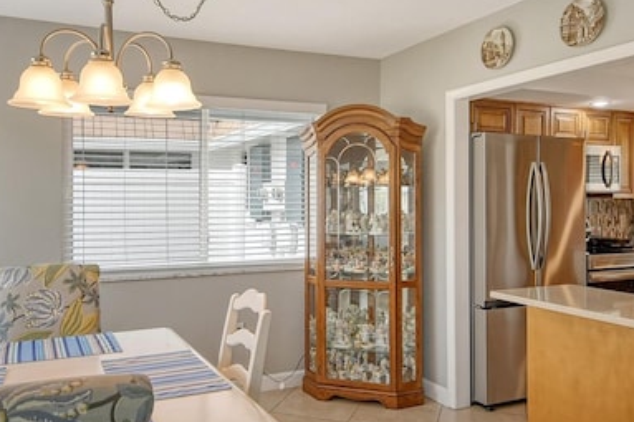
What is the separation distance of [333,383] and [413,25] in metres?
2.46

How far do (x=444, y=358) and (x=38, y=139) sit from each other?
119 inches

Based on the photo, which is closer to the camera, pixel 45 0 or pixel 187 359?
pixel 187 359

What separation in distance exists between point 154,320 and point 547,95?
11.0ft

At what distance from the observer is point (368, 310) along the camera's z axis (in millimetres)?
4007

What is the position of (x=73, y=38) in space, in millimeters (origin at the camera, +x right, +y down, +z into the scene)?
(-1564, -1103, 3494)

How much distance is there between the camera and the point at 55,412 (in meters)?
0.88

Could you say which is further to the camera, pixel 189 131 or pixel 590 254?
pixel 590 254

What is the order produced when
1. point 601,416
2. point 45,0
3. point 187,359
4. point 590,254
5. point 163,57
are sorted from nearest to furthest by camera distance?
point 187,359
point 601,416
point 45,0
point 163,57
point 590,254

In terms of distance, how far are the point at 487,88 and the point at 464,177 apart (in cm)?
62

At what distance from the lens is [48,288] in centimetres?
258

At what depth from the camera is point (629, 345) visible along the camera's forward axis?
2.41 metres

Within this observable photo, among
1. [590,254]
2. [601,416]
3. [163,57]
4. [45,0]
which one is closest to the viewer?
[601,416]

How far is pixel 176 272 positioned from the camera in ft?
12.4

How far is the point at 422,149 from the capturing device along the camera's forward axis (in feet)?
13.4

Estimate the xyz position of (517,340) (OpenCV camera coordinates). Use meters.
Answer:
(1.35, 0.88, 3.97)

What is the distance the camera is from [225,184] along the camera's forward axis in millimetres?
3998

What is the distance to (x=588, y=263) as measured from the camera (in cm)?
463

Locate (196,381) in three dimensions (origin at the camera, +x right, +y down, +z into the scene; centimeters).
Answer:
(-41, 58, 187)

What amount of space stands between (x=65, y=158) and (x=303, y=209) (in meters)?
1.74

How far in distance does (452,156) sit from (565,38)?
3.47ft

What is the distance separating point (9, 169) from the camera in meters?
3.26
